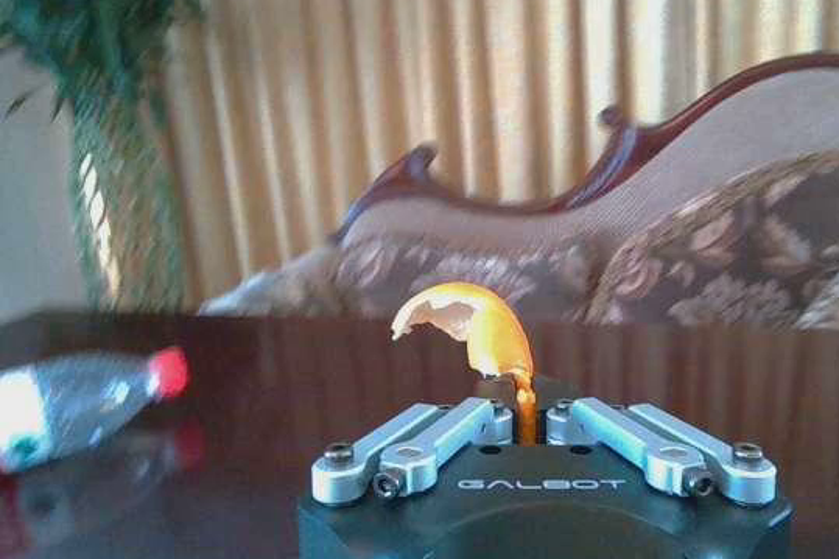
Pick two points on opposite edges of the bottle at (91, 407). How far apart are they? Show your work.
Physical size ≈ 6.5 cm
Edge pixels: (78, 353), (99, 441)
Size in the image = √((99 − 78)² + (441 − 353)²) = 90 px
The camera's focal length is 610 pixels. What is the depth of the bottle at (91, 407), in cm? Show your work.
Depth = focal length × physical size / size in the image = 610 × 6.5 / 90 = 44.1 cm
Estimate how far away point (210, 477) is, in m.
0.390
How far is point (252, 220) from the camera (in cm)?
261.6
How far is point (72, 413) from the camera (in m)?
0.405
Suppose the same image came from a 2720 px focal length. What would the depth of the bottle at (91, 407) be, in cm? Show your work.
Depth = focal length × physical size / size in the image = 2720 × 6.5 / 90 = 196.4 cm
